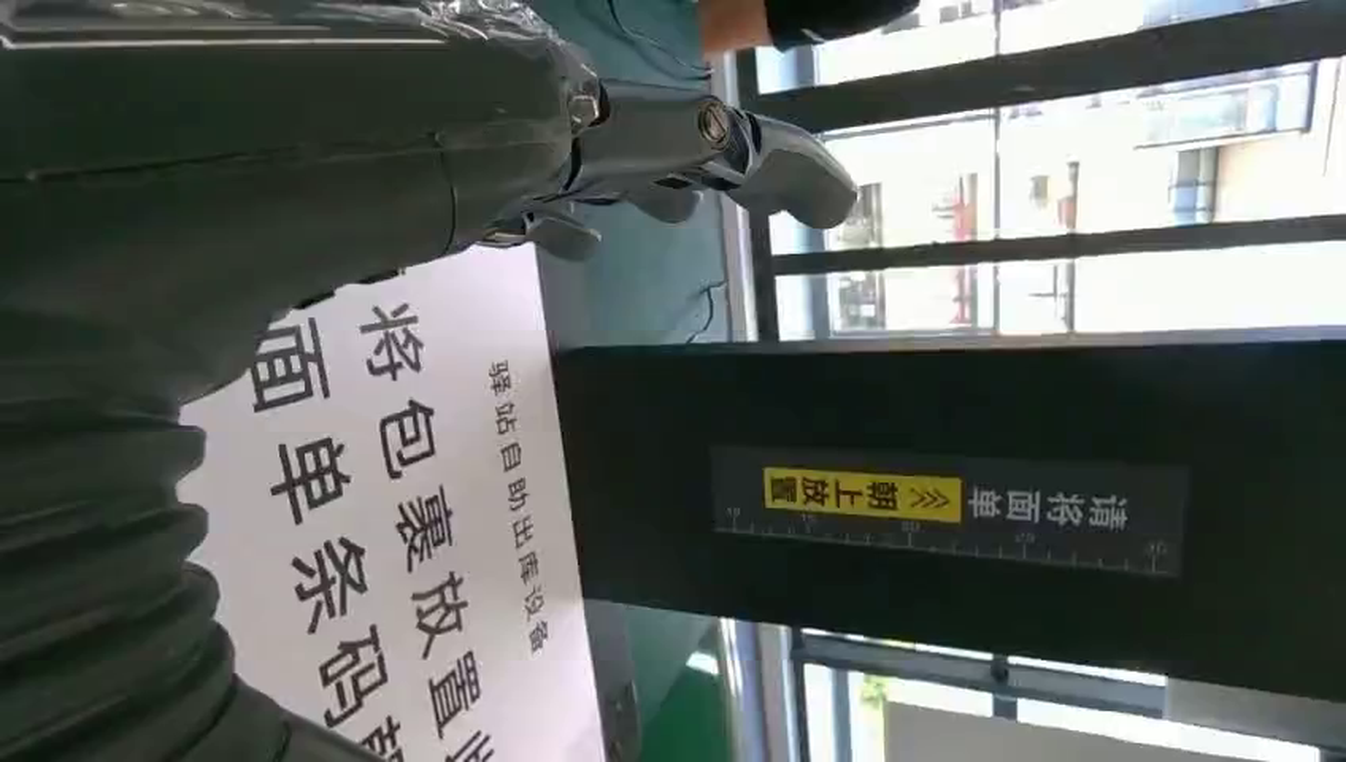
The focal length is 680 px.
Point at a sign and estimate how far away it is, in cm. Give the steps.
Location: (1045, 511)
Edge pixels: (715, 484), (1182, 523)
Size in the image = √((1182 - 715)² + (523 - 484)²) = 469 px
Physical size ≈ 17.4 cm
Distance from the camera = focal length · physical size / size in the image = 680 · 17.4 / 469 = 25.2 cm
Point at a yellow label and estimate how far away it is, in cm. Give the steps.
Location: (843, 492)
Edge pixels: (764, 487), (961, 500)
Size in the image = √((961 - 764)² + (500 - 487)²) = 197 px
Physical size ≈ 7.9 cm
Distance from the camera = focal length · physical size / size in the image = 680 · 7.9 / 197 = 27.3 cm
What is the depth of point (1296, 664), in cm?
22.9
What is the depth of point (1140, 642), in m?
0.25
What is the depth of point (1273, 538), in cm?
22.3
